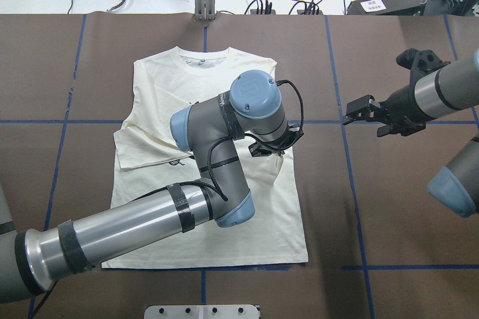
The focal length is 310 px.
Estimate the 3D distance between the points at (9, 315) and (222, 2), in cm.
119.7
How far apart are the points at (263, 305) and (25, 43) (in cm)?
104.5
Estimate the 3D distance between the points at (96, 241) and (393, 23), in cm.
112.2
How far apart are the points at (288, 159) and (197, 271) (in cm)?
38.2
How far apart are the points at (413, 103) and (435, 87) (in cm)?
6.0
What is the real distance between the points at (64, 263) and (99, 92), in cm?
61.6
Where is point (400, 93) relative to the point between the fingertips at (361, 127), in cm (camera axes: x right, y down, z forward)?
0.2, -4.6, -14.5
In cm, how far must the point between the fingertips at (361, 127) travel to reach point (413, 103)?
15.8
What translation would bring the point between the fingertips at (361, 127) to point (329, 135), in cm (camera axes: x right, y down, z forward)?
-0.1, 0.5, 18.9
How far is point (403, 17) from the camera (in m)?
1.049
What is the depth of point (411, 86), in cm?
53.7
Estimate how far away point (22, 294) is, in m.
0.425
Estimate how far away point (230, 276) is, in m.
0.753
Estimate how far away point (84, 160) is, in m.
0.856
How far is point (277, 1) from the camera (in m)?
1.200
